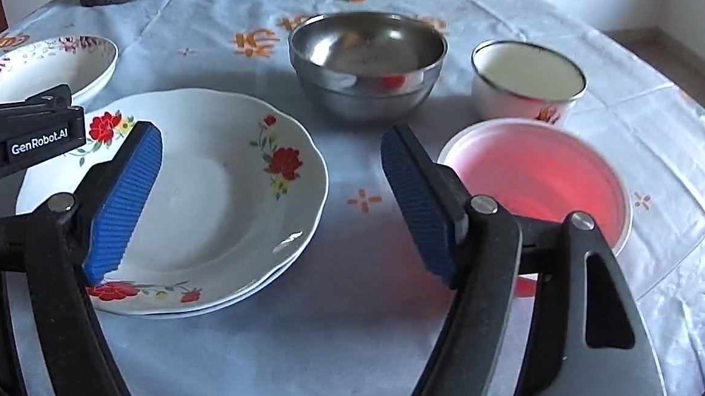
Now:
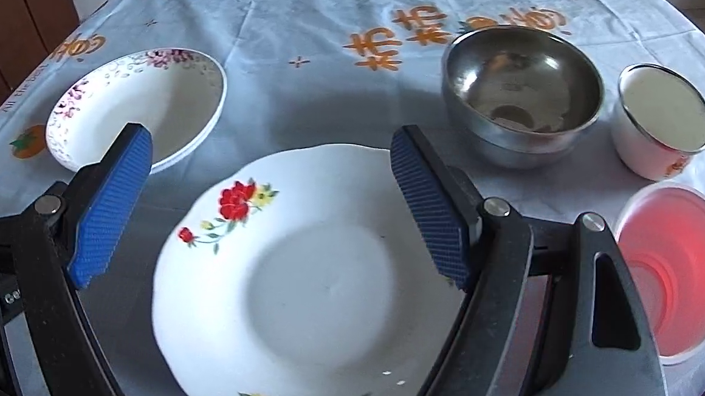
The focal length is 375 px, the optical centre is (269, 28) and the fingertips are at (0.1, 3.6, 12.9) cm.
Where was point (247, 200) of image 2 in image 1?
[113, 127]
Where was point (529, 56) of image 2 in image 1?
[376, 32]
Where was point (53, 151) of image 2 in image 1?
out of view
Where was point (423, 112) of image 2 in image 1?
[285, 85]
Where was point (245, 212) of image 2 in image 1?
[110, 137]
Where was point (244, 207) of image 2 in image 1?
[109, 132]
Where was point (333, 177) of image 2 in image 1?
[185, 114]
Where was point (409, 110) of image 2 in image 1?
[273, 84]
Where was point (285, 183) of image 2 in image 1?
[145, 116]
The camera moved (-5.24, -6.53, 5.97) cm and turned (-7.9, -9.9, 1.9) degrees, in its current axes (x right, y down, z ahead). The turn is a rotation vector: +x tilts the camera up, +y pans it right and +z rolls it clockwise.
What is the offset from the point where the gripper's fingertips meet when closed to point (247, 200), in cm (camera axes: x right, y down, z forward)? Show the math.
Same point in image 1: (113, 127)
Lens distortion: noticeable, but triangulation still works here
With the camera's turn undone = (113, 127) rotated by (7.9, 9.9, -1.9) degrees = (190, 73)
Shift in y = 73 - 200 = -127 px
Pixels from centre = 73 - 28 = 45 px
Depth = (focal length * move down - pixels from centre * move ahead) / shift = (375 * (-6.53) - 45 * 5.97) / (-127) = (-2448.75 - 268.65) / (-127) = -2717.4 / (-127) = 21.4 cm
Right of the camera ~ -1.3 cm
Down from the camera ~ 10.6 cm
From the fingertips = (right, down, depth) - fingertips = (-1.3, 10.6, 21.4) - (0.1, 3.6, 12.9) = (-1.4, 7.0, 8.5) cm
Is that point where the fingertips would close? no
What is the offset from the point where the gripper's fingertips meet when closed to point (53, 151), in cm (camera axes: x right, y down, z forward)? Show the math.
Same point in image 1: out of view, so can't triangulate
Depth ~ 26.3 cm
Right of the camera ~ -18.0 cm
Down from the camera ~ 10.3 cm
From the fingertips = (right, down, depth) - fingertips = (-18.0, 10.3, 26.3) - (0.1, 3.6, 12.9) = (-18.1, 6.7, 13.4) cm
Is that point where the fingertips would close? no
